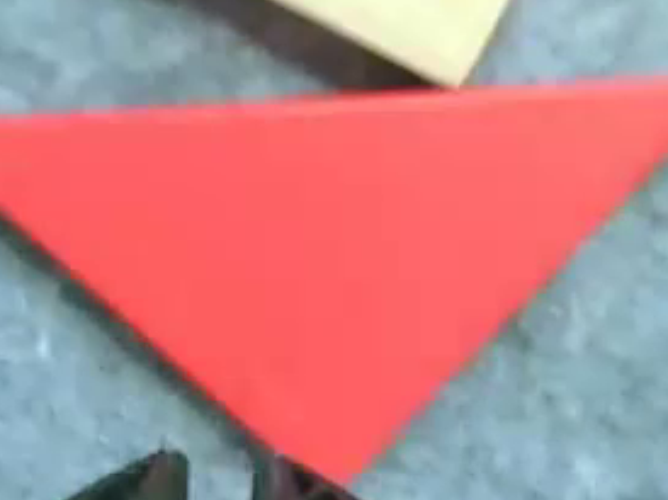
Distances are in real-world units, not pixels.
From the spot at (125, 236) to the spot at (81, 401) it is 27 mm.
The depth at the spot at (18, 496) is 149 mm.
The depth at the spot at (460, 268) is 135 mm.
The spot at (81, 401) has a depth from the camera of 146 mm.
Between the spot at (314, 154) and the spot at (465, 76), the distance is 23 mm.
